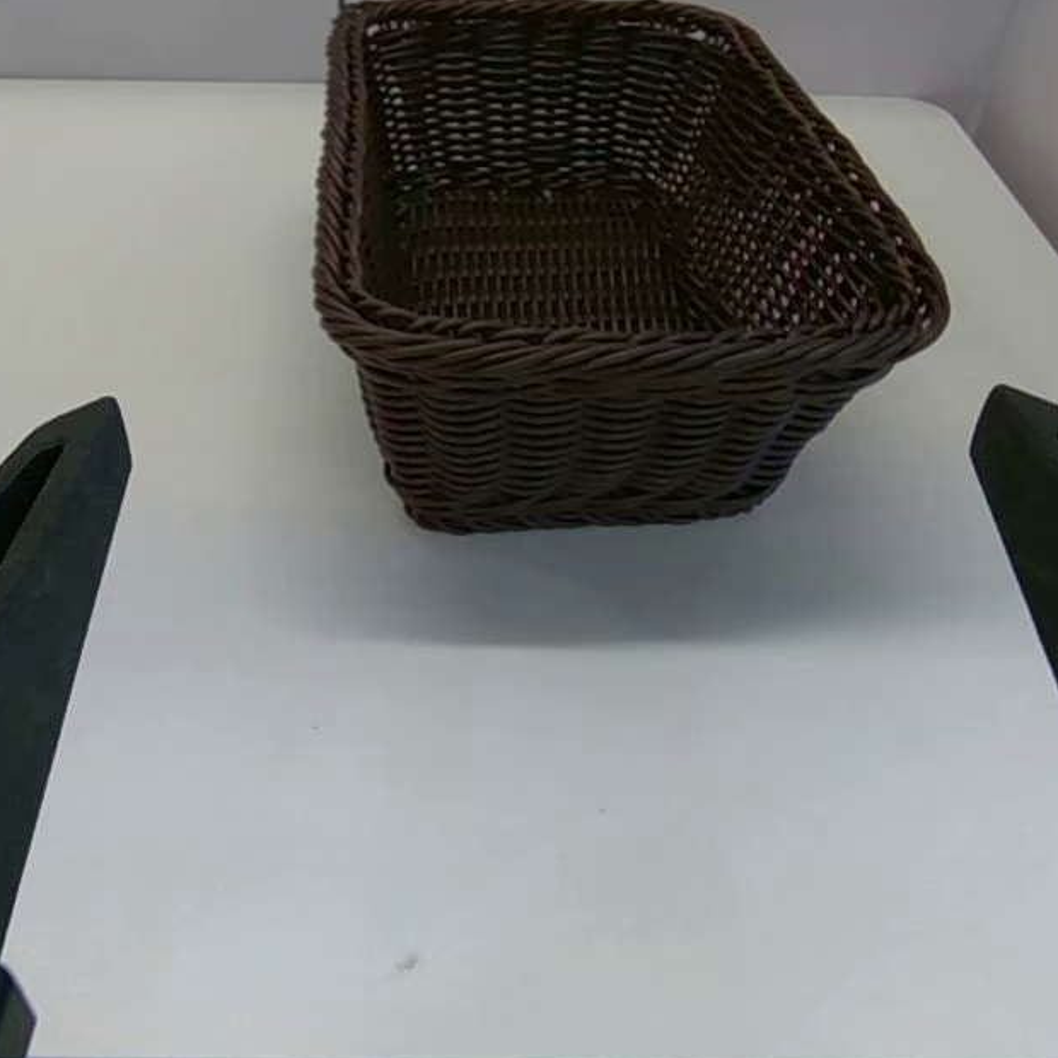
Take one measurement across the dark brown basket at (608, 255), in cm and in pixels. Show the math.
Actual span ≈ 19.7 cm
Edge pixels: (314, 267), (928, 254)
Span in the image = sqrt((928 - 314)^2 + (267 - 254)^2) = 614 px
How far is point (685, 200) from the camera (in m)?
0.539
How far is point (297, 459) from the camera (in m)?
0.421
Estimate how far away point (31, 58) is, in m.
0.708
